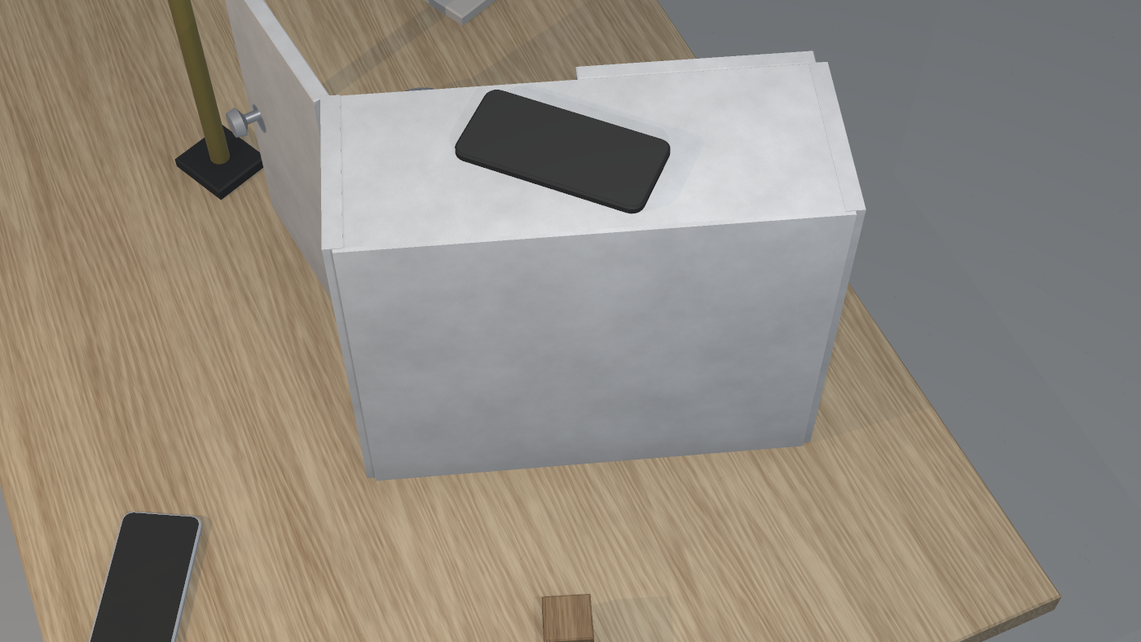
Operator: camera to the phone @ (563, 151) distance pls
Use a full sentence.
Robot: Seen from the camera, the phone @ (563, 151) lies at a depth of 4.0 feet.
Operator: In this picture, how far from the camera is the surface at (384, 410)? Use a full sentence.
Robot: The distance between the camera and the surface at (384, 410) comes out to 4.5 feet.
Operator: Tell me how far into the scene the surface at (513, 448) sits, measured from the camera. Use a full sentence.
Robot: In this image, the depth of the surface at (513, 448) is roughly 4.7 feet.
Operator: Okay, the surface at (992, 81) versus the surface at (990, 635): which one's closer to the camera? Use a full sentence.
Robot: Between the surface at (990, 635) and the surface at (992, 81), the nearer to the camera turns out to be the surface at (990, 635).
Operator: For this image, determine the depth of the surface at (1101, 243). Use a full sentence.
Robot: The camera is separated from the surface at (1101, 243) by 8.0 feet.
